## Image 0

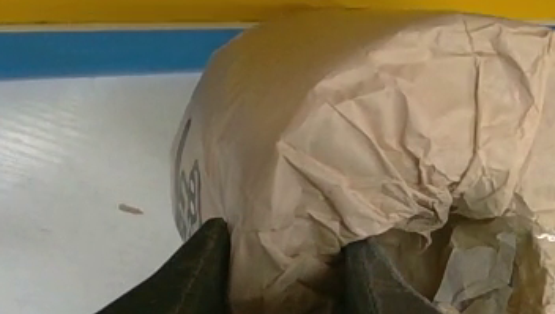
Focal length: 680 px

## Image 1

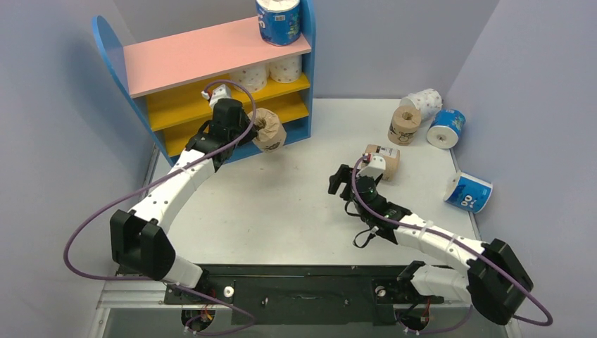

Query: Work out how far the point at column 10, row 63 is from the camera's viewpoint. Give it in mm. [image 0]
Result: I'd estimate 325 mm.
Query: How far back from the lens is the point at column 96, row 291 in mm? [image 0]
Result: Roughly 347 mm from the viewpoint.
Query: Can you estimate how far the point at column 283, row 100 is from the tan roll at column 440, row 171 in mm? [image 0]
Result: The distance is about 32 mm.
